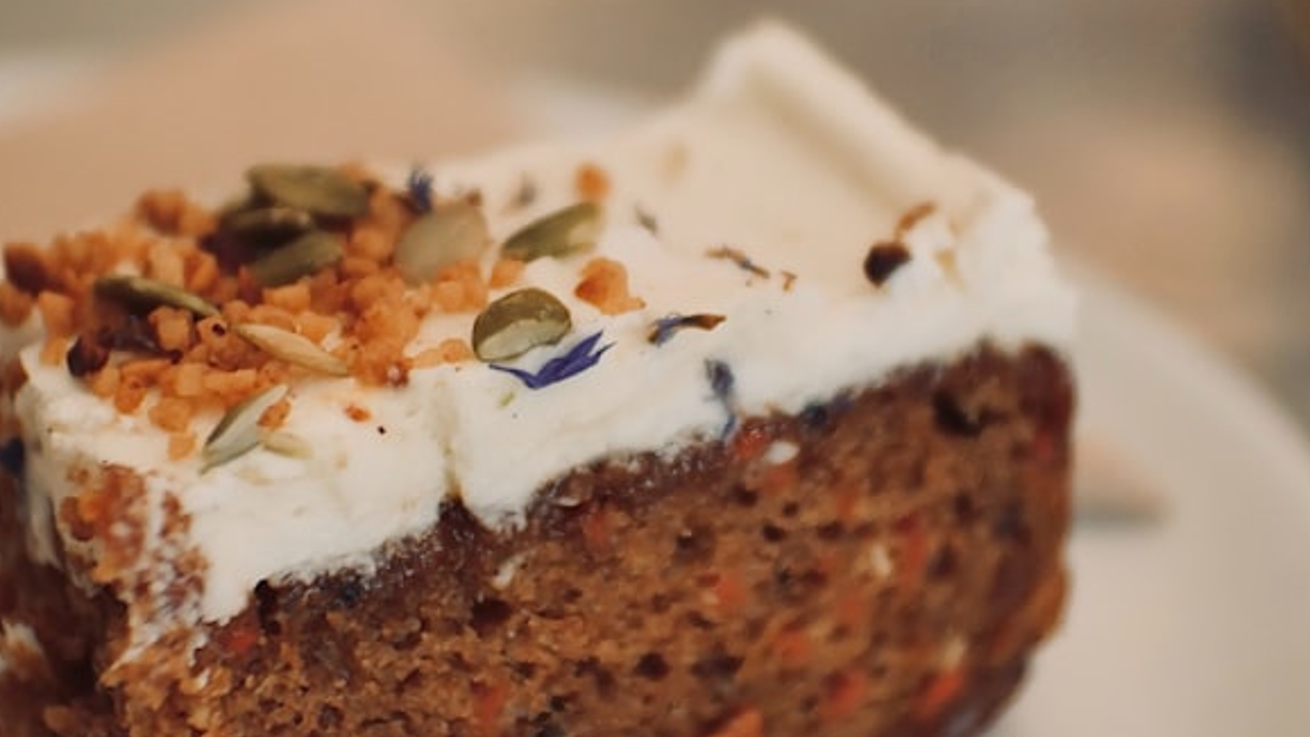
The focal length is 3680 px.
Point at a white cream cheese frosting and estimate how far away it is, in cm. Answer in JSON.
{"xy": [644, 388], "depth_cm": 30.5}
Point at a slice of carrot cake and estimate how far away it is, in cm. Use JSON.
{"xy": [502, 527], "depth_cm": 30.4}
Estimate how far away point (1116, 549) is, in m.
0.357
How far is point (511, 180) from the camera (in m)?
0.330
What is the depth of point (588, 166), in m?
0.330
